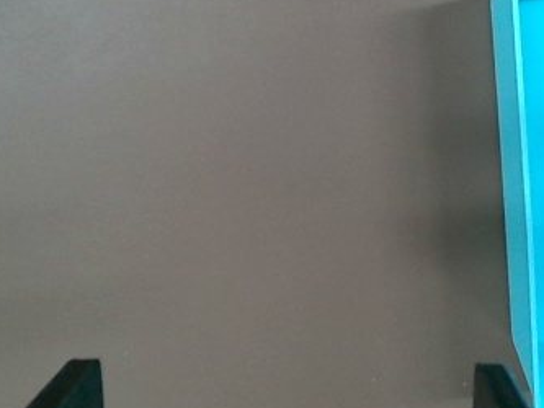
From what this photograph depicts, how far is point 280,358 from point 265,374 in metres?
0.02

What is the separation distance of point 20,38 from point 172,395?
0.32m

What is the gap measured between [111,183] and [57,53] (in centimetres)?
11.2

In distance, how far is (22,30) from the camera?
19.92 inches

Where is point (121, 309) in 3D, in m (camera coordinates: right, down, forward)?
(-0.125, 0.088, 0.559)

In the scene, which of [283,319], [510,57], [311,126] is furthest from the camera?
[283,319]

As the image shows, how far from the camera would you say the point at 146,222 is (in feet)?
1.76

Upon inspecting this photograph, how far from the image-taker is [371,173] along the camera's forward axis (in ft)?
1.66

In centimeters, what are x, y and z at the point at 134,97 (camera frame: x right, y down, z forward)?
(-10.8, -8.6, 51.0)

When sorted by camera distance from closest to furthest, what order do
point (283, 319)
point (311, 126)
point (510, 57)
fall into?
1. point (510, 57)
2. point (311, 126)
3. point (283, 319)

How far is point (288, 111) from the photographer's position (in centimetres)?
49.9

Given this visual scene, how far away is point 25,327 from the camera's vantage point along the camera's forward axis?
573 mm

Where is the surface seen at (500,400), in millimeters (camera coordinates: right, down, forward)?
(46, 40, 127)

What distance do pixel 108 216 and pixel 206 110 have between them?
122 mm

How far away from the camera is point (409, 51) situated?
1.562ft

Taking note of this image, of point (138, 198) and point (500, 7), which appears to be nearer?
point (500, 7)

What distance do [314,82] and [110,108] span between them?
165mm

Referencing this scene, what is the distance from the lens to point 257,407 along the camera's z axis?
0.57 metres

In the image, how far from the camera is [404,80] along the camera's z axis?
48.2 centimetres

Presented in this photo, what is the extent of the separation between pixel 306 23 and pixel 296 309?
23.6cm

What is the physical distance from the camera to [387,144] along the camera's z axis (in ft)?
1.63

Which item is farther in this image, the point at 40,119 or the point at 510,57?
the point at 40,119
